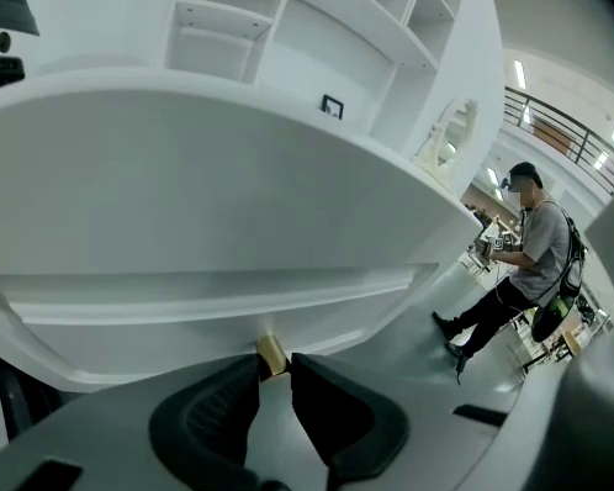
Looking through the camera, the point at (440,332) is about 130.9 cm away.
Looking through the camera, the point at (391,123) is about 86.2 cm away.
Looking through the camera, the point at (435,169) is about 133.3 cm away.
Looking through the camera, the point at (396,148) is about 86.0 cm away.
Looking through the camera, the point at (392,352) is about 96.4 cm away.
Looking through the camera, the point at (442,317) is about 148.9 cm away.
